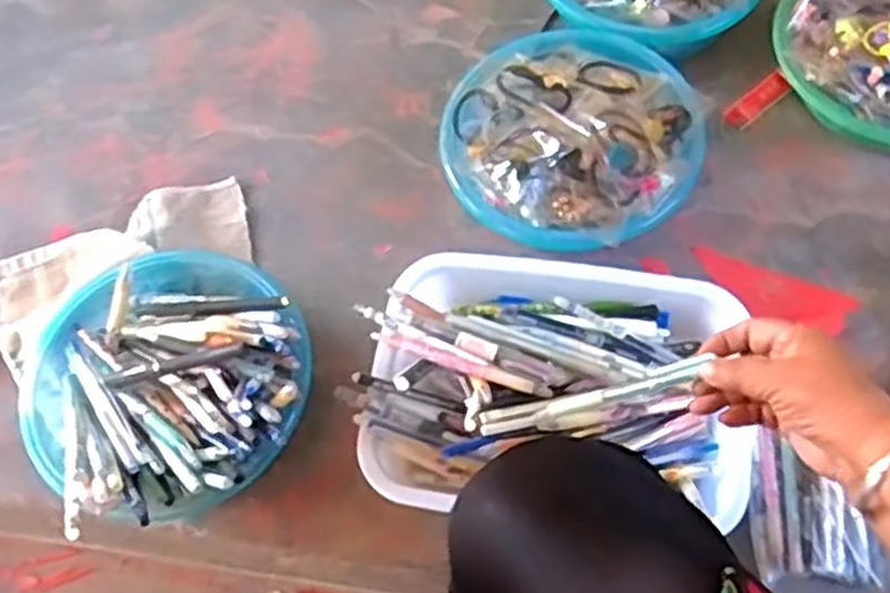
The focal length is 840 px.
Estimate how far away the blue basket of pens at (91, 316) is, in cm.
66.4
